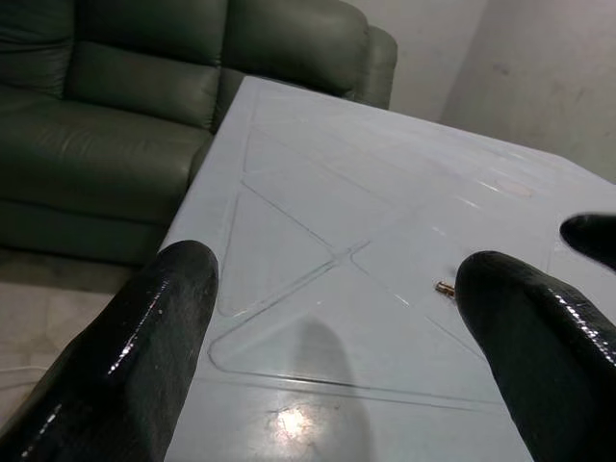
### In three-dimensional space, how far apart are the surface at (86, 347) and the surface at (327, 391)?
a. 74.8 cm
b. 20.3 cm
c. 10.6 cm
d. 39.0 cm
c. 10.6 cm

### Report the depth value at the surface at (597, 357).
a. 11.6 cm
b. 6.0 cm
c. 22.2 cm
b. 6.0 cm

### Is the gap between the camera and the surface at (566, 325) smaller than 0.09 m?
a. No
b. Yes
b. Yes

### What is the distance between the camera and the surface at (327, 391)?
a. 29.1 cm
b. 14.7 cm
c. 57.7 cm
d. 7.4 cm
b. 14.7 cm

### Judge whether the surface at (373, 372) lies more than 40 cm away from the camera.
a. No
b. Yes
a. No

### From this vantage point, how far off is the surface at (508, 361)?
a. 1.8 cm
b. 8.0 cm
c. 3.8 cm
b. 8.0 cm

